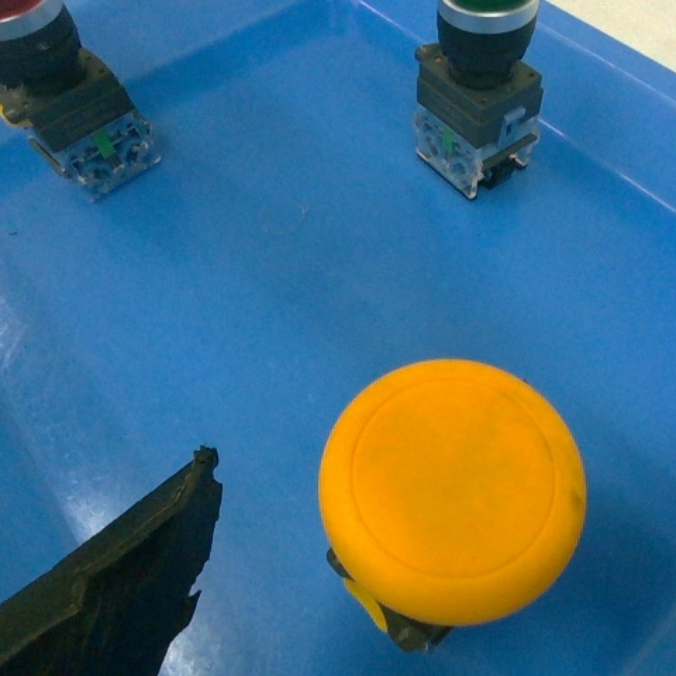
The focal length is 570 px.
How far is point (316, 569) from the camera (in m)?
0.14
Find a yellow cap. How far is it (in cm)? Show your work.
Pixel: (454, 492)
Edges: (320, 493), (585, 493)
Size in the image = 585 - 320 = 265 px
True size ~ 3.7 cm
Depth = focal length * true size / size in the image = 570 * 3.7 / 265 = 8.0 cm
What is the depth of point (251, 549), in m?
0.14
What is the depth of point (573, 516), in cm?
7.7
